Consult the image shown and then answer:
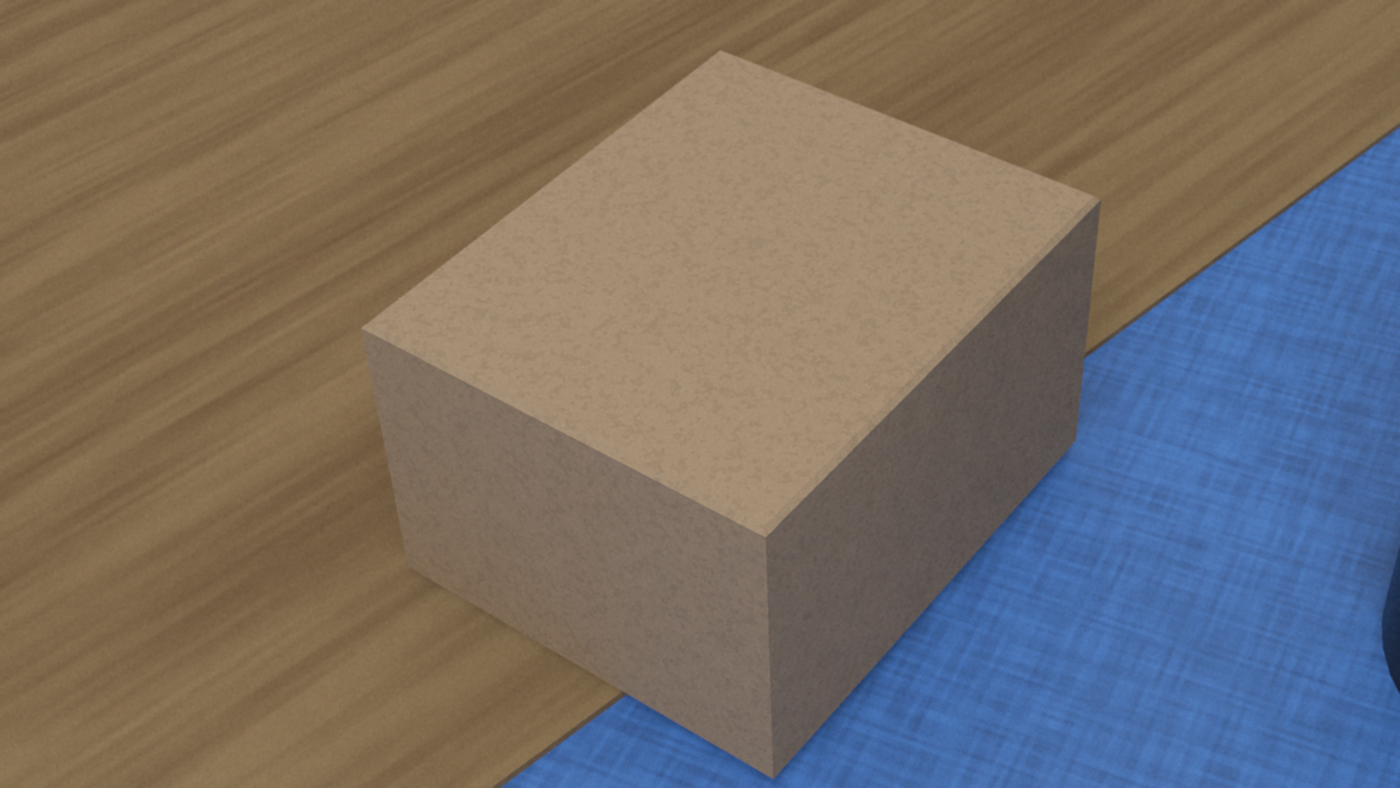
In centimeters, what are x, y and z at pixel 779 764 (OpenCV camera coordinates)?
(1.1, 4.9, 28.6)

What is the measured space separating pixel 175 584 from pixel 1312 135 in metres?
0.214

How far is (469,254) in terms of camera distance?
0.970ft

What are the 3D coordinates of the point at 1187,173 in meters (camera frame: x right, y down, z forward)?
(0.086, -0.039, 0.381)

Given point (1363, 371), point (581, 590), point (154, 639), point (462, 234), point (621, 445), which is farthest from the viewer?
point (462, 234)

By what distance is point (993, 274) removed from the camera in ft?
0.943

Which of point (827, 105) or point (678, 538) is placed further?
point (827, 105)

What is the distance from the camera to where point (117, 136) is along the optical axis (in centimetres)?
40.4

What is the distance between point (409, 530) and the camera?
31.1 cm

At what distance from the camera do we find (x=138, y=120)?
40.7 centimetres

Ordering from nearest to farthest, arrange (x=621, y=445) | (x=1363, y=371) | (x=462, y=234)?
(x=621, y=445), (x=1363, y=371), (x=462, y=234)

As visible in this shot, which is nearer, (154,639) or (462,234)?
(154,639)

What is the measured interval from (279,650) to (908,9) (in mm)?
191

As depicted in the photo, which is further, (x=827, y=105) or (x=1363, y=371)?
(x=1363, y=371)

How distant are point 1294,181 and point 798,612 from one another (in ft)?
0.509

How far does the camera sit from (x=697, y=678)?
0.284m

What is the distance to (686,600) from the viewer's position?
0.274 meters

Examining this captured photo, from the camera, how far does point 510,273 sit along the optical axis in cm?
29.2

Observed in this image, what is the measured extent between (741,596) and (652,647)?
25 millimetres

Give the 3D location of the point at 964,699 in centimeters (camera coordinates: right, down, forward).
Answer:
(3.7, 4.2, 29.8)

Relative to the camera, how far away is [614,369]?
27.7 centimetres

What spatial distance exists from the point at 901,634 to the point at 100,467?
129 mm

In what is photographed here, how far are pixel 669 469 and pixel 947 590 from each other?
6.7 centimetres
